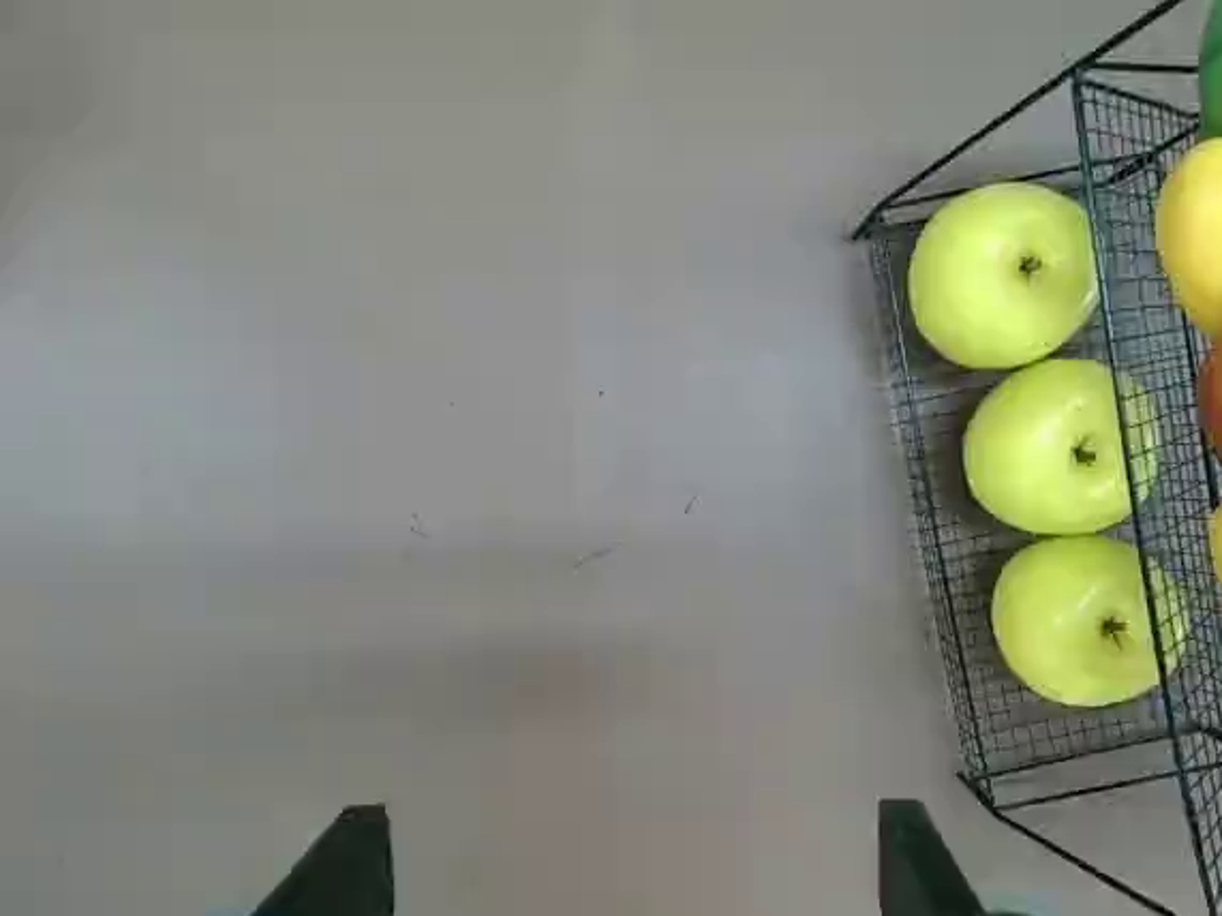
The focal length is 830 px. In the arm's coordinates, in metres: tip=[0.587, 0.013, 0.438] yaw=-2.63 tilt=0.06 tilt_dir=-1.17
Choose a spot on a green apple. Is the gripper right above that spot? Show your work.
Green apple: pixel (1000, 268)
Spot straight below the gripper: (674, 561)
Error right in the picture ≈ 0.188 m
Error up in the picture ≈ 0.178 m
Picture right, in the arm's axes = (cos(yaw), sin(yaw)) = (cos(-2.63), sin(-2.63)) = (-0.872, -0.490)
Picture up, in the arm's axes = (-sin(yaw), cos(yaw)) = (0.490, -0.872)
Move = error right * picture right + error up * picture up = 0.188 * (-0.872, -0.490) + 0.178 * (0.490, -0.872) = (-0.077, -0.247) m
Target = tip + move = (0.587, 0.013) + (-0.077, -0.247) = (0.510, -0.234) m
Distance to move = sqrt((-0.077)^2 + (-0.247)^2) = 0.259 m
Lined up (within 0.02 m)? 0.259 >= 0.02, so no
